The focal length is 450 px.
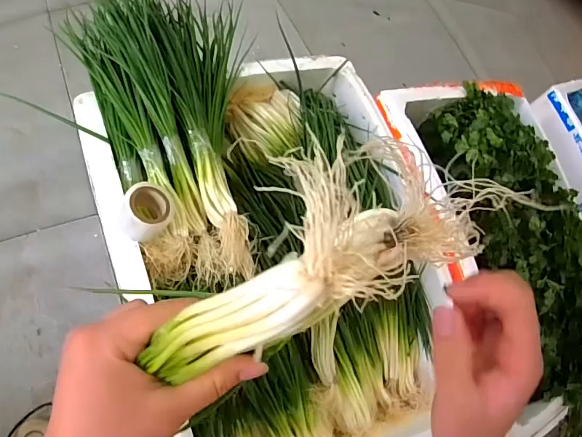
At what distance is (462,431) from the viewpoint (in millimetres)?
230

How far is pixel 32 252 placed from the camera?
72.4 cm

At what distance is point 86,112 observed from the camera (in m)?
0.541

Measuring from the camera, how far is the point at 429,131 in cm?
85.9

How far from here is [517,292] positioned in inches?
8.55

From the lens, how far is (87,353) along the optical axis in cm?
19.8

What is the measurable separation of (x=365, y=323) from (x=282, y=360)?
0.159m

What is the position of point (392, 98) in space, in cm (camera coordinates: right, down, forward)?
(17.5, -19.9, 71.1)

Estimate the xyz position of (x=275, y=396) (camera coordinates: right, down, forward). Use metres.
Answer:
(-0.014, 0.221, 0.536)

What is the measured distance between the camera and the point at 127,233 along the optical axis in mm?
496

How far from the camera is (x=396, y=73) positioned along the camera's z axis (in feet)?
3.886

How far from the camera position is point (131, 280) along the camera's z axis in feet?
1.598

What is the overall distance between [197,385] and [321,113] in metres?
0.520

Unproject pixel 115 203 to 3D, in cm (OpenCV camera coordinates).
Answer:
(-20.7, -2.2, 50.8)
